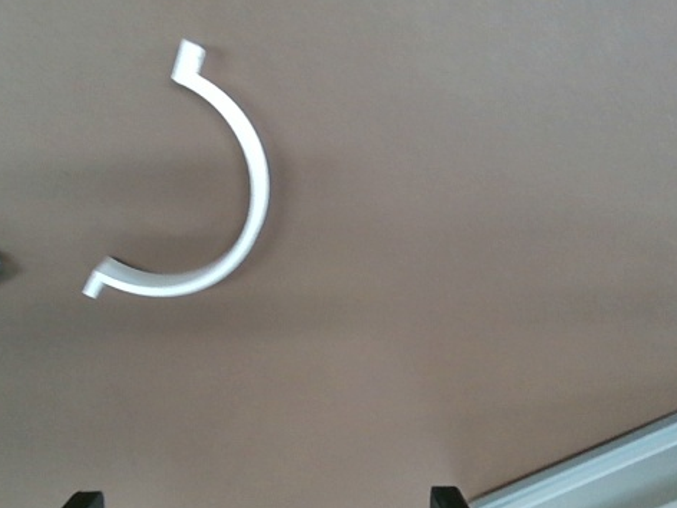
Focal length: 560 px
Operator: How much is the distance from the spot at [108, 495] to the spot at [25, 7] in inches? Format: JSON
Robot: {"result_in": 15.6}
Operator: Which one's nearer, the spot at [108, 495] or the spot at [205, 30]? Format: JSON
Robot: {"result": "spot at [205, 30]"}
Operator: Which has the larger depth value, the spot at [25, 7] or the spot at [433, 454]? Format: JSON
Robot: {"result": "spot at [433, 454]"}
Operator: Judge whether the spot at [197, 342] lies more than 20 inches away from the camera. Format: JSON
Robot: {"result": false}
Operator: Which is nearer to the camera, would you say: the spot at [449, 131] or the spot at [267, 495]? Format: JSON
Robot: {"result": "spot at [449, 131]"}
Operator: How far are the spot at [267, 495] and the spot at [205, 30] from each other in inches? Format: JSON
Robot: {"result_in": 14.9}
